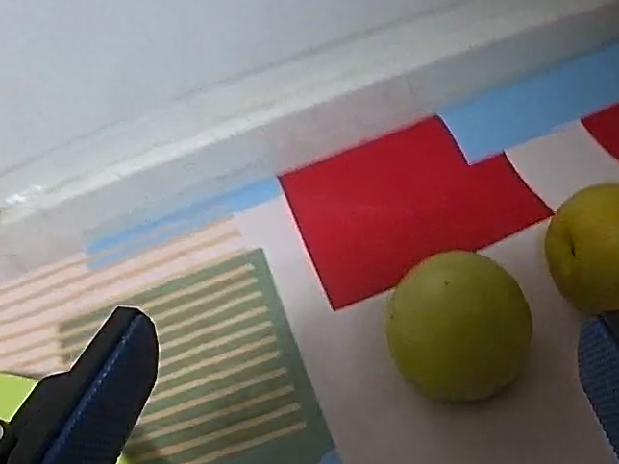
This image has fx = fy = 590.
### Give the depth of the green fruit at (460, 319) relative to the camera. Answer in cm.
17.4 centimeters.

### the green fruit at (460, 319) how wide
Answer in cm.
4.7 centimeters.

